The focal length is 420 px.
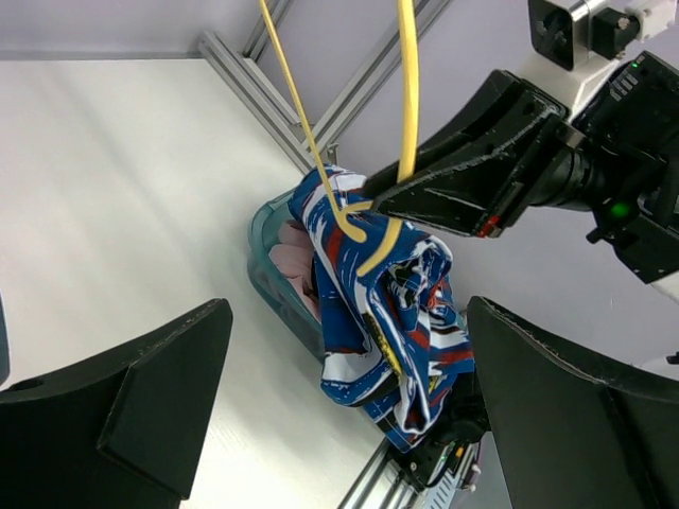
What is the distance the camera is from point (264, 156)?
0.735 meters

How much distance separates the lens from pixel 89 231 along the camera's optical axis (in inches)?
18.90

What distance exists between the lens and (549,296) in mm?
775

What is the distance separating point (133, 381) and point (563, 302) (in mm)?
818

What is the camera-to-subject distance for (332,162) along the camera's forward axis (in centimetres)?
75.9

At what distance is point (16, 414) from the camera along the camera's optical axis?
55 millimetres

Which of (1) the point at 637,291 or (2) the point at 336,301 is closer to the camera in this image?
(2) the point at 336,301

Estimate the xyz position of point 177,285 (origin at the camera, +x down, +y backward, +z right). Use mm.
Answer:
(38, -510, -207)

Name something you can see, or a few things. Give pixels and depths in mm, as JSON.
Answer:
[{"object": "trousers", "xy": [387, 308], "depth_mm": 422}, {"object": "teal basket", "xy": [263, 266], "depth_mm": 516}]

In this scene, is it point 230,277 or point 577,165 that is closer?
point 577,165

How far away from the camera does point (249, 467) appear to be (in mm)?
450

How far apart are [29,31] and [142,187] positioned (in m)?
0.263

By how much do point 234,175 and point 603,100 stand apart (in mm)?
521

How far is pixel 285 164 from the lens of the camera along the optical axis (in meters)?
0.758

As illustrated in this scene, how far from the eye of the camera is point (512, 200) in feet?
0.924

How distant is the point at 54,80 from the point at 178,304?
14.27 inches

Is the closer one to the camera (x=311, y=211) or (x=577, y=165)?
(x=577, y=165)

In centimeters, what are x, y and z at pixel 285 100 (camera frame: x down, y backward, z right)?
(-33.3, -88.8, -12.7)
